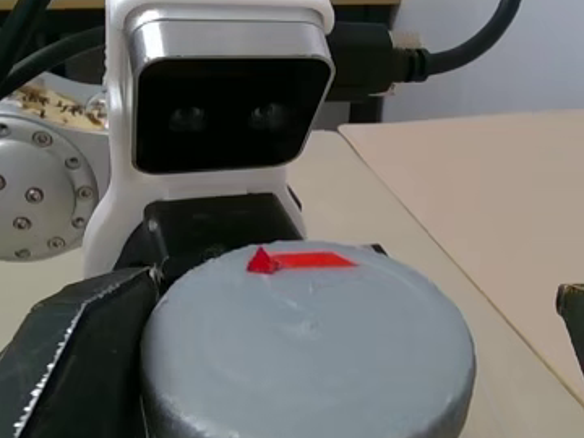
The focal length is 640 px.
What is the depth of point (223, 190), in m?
0.162
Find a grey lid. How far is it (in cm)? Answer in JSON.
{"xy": [309, 388], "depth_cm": 7.9}
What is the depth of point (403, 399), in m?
0.078
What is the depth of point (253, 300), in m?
0.094
